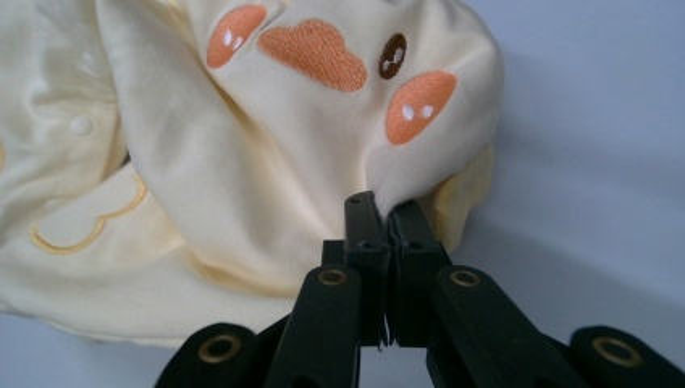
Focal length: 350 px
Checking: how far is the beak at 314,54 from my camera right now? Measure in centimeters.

around 11.6 cm

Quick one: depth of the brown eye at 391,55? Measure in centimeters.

around 10.7 cm

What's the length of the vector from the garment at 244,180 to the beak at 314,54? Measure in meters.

around 0.053 m

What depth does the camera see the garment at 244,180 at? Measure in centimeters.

around 13.5 cm

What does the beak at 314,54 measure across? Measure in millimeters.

around 17 mm

